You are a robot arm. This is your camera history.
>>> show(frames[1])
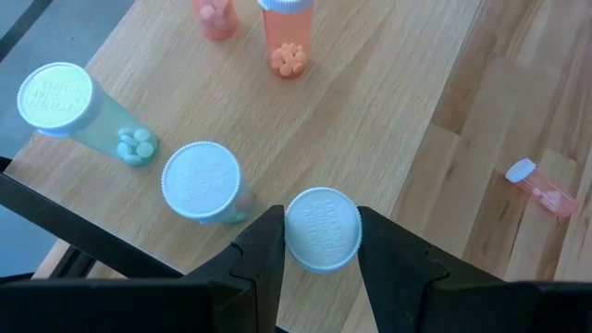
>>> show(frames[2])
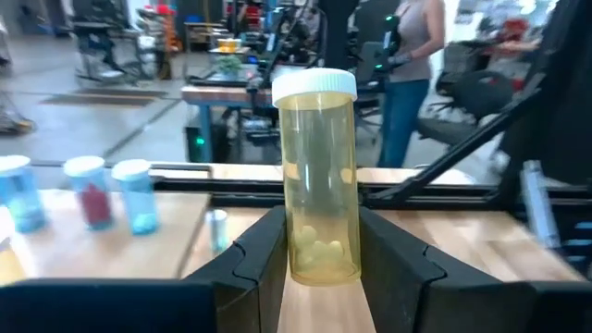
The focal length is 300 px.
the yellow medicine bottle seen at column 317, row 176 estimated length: 68 millimeters
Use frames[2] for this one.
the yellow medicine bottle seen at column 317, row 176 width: 24 millimeters
